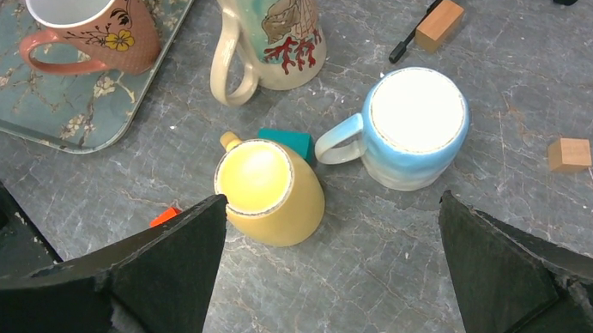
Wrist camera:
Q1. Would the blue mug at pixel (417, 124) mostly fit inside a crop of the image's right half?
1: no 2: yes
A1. 2

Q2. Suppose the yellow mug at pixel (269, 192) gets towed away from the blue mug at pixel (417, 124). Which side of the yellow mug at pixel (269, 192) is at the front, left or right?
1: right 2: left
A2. 2

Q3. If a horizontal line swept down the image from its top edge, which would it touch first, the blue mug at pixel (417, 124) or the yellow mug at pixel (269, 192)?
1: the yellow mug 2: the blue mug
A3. 2

